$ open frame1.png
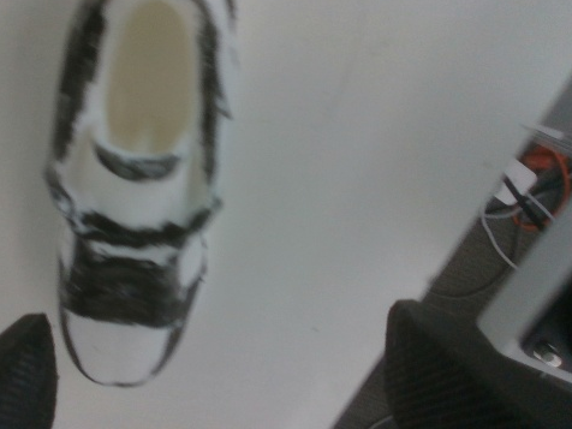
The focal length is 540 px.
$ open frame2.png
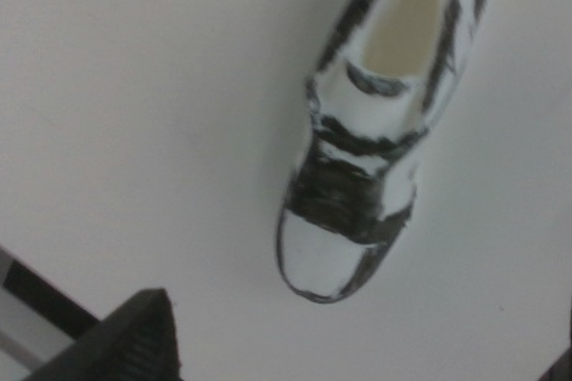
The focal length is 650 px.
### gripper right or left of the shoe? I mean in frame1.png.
right

